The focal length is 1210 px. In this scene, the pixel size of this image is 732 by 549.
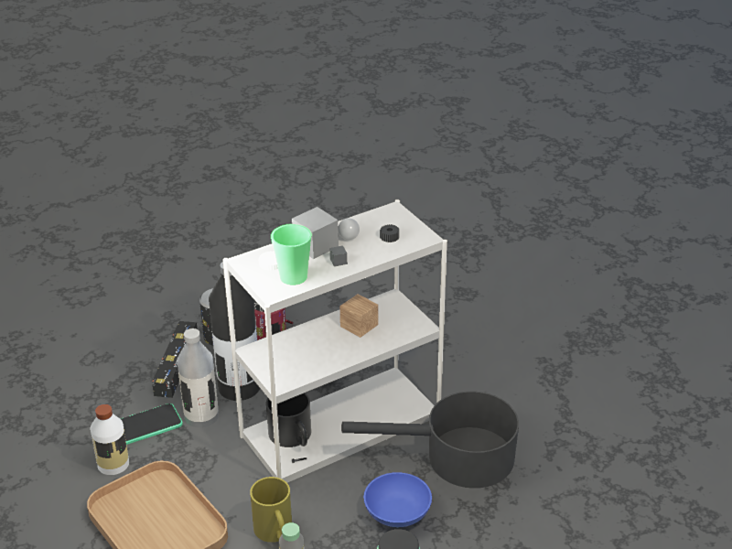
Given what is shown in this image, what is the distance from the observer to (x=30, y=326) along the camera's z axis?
8.806 feet

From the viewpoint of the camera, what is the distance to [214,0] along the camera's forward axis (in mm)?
4129

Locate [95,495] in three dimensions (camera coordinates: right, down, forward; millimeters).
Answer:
(-502, 410, 2245)

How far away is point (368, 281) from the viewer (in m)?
2.809

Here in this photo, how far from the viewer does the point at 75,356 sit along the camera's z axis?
2598 millimetres

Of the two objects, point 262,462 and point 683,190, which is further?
point 683,190

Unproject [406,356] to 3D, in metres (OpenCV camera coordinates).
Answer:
(0.087, 0.175, 2.588)

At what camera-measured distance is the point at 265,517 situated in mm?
2134

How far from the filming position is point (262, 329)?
2.558 meters

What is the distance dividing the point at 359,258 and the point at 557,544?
0.623 m

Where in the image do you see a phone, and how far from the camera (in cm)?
[150, 423], 241.4 cm

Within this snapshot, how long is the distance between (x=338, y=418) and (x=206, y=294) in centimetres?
41.9

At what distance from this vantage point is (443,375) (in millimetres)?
2536

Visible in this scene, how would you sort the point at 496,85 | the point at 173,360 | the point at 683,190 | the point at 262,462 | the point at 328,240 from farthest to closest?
1. the point at 496,85
2. the point at 683,190
3. the point at 173,360
4. the point at 262,462
5. the point at 328,240

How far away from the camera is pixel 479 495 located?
2.259 meters

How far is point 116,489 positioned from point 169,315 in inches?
21.19

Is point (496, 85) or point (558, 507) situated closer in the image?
point (558, 507)

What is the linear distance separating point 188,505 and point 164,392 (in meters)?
0.315

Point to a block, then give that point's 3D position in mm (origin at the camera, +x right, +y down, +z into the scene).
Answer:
(359, 315), at (-13, 76, 2259)
